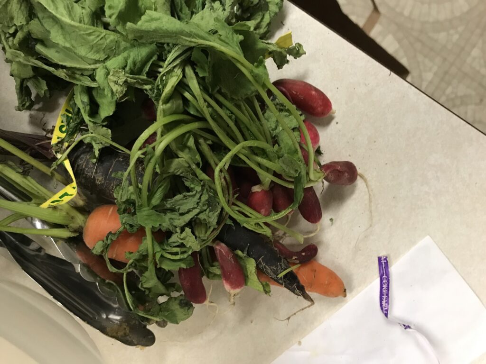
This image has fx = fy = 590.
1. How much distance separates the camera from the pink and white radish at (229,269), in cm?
54.9 cm.
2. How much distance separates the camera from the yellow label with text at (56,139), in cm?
54.7 cm.
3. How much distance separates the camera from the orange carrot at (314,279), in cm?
60.0 cm.
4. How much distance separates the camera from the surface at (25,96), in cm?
56.6 cm.
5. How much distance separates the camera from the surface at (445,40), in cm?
71.4 cm.
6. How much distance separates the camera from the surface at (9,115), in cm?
60.0 cm.
